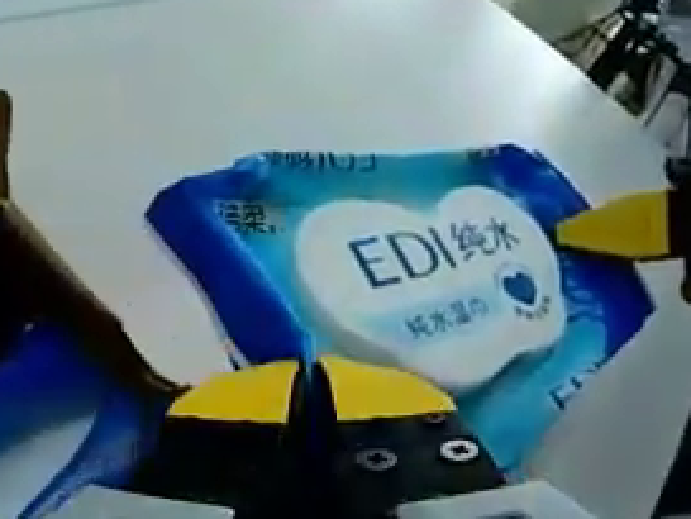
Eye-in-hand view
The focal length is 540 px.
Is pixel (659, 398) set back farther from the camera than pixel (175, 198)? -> yes
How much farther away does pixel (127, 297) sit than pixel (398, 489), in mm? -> 189 millimetres
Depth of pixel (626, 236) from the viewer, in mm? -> 196 millimetres
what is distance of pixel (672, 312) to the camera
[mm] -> 428 millimetres
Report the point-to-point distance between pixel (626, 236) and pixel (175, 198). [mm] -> 169 millimetres
